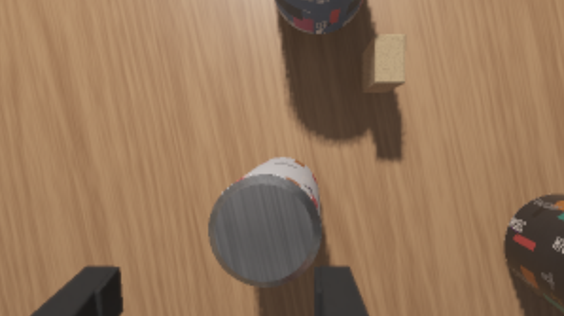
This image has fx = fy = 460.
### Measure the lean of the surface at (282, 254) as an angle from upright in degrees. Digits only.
90

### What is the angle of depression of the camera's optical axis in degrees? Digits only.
85

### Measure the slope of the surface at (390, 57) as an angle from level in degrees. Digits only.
0

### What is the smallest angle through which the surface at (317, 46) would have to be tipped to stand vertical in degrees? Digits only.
90

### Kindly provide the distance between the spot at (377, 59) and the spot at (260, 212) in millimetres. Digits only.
116

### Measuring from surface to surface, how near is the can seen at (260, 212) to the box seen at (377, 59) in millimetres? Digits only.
67

